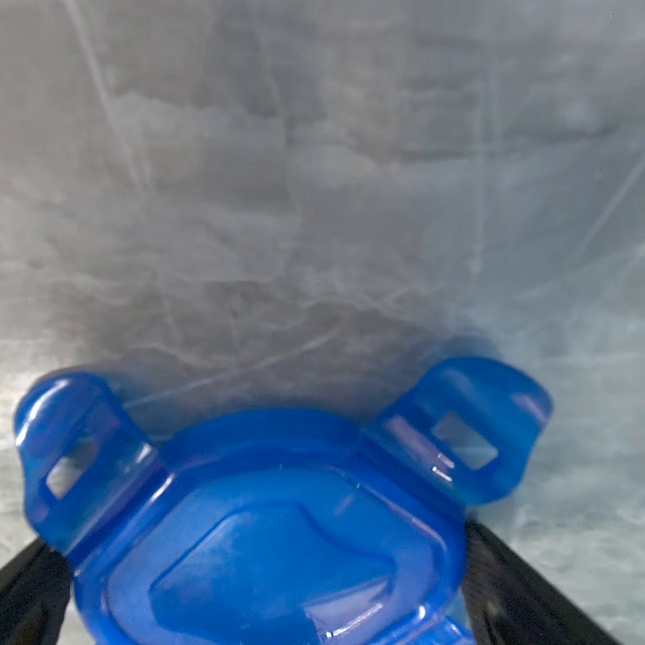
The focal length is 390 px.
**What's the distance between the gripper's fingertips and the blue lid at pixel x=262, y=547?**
about 1.3 centimeters

